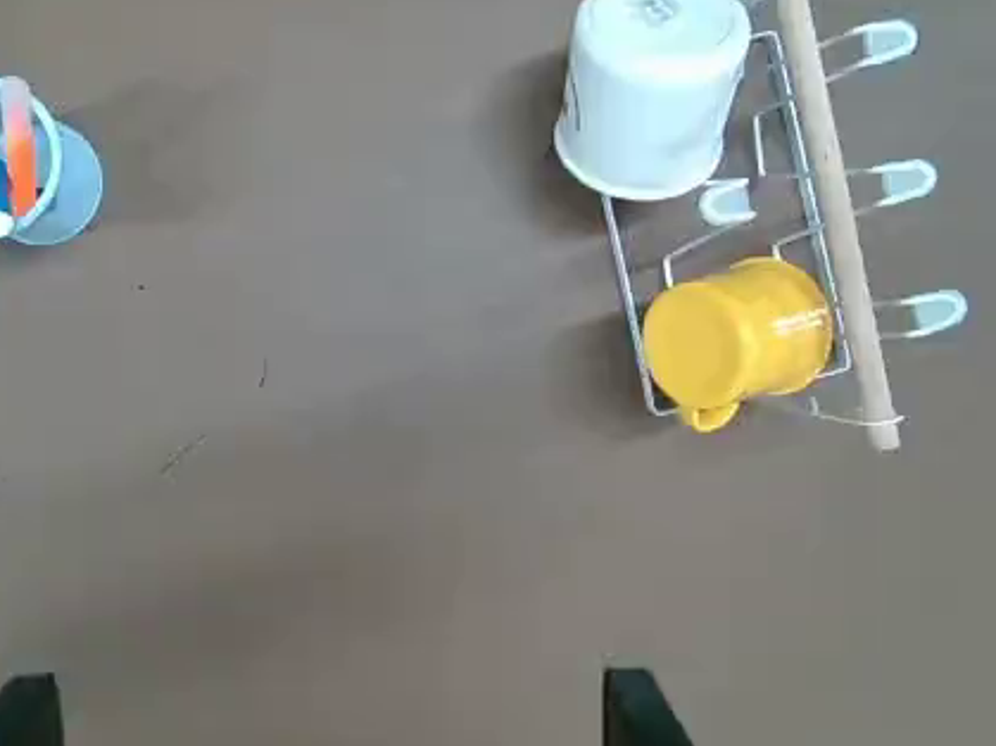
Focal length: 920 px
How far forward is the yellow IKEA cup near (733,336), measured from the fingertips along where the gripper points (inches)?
11.5 inches

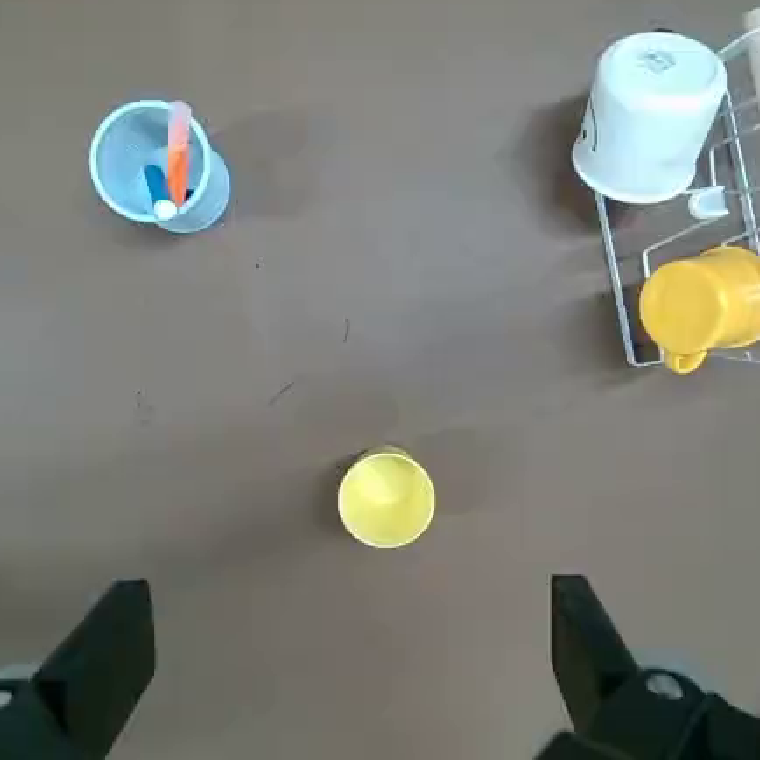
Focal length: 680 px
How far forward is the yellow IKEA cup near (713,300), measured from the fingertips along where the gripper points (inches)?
11.7 inches

